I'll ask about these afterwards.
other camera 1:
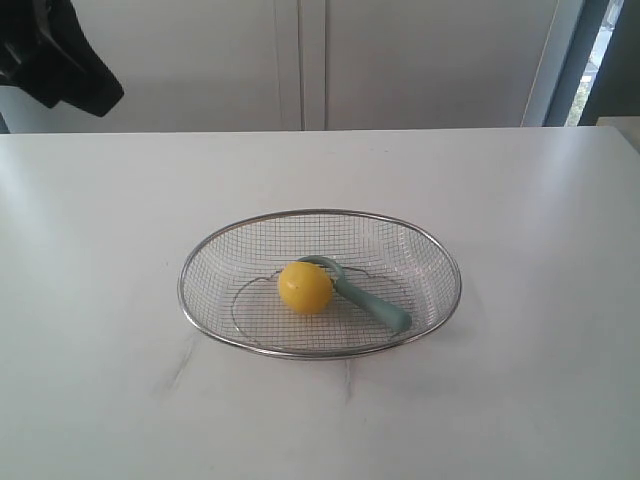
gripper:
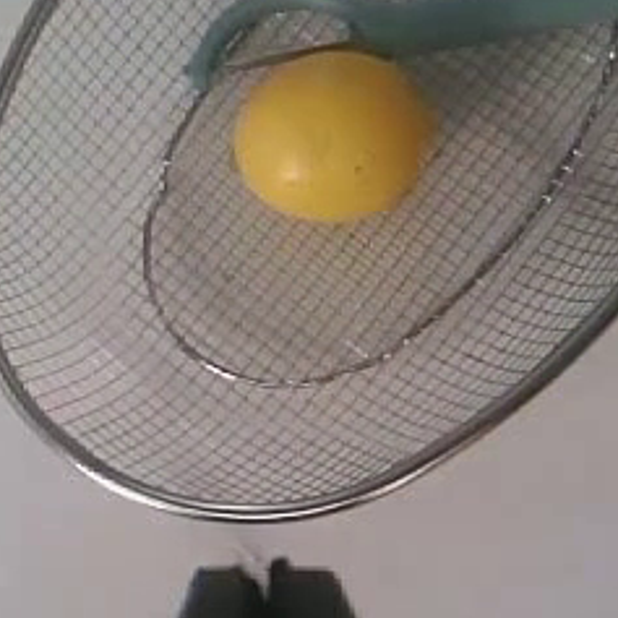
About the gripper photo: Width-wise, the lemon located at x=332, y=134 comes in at 0.065 m.
